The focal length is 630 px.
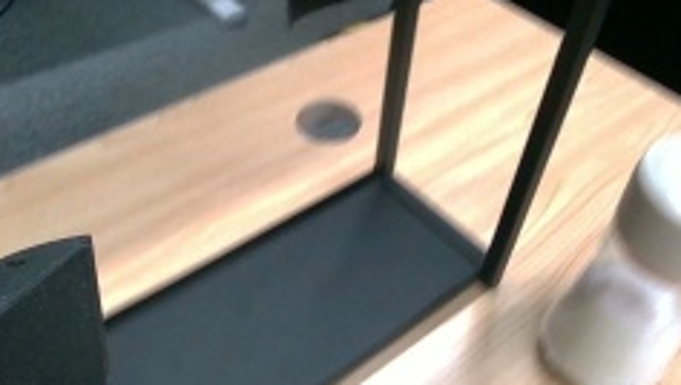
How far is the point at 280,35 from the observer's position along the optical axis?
1647mm

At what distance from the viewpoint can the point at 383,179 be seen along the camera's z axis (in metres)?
0.41

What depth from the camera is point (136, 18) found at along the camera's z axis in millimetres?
1654

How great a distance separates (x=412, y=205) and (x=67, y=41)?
140.5 cm

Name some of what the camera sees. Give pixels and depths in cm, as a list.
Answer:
- white jar (665,271): 24.6 cm

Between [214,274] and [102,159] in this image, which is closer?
[214,274]

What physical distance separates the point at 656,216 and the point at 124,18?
64.48 inches

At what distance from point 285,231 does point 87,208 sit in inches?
5.21

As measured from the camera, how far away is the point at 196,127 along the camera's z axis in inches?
18.46

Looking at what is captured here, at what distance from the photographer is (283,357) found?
318mm

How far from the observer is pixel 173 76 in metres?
1.48

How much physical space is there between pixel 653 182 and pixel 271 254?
0.21 meters

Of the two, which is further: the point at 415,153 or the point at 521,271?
the point at 415,153

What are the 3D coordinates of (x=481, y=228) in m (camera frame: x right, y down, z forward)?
(0.092, 0.024, 0.409)

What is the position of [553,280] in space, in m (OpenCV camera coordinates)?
(0.128, 0.053, 0.374)

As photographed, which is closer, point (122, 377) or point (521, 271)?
point (122, 377)

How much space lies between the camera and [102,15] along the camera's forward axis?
1648 mm

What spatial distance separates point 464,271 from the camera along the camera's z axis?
36.7cm
